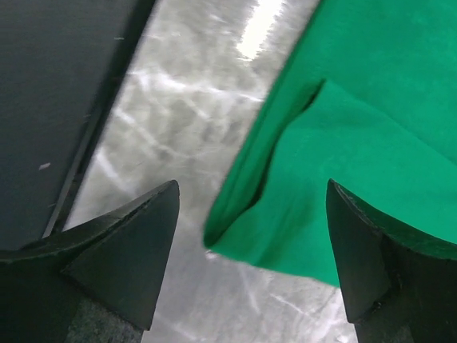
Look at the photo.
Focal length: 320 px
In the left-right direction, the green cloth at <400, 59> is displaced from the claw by 0.082 m right.
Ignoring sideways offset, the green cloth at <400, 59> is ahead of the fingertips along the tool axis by 0.070 m.
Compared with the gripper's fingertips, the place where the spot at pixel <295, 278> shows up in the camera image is lower.
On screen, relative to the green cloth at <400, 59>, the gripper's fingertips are lower.
